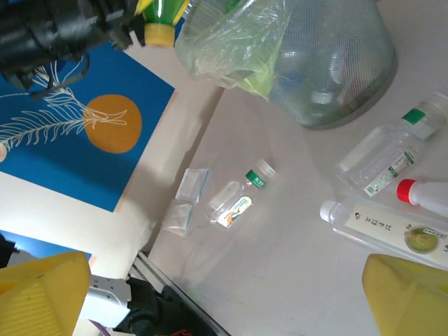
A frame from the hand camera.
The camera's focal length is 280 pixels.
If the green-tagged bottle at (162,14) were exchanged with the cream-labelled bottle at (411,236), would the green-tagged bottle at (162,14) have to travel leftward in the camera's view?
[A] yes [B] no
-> B
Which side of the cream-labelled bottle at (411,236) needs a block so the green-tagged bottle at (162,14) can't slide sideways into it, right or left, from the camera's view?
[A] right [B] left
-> B
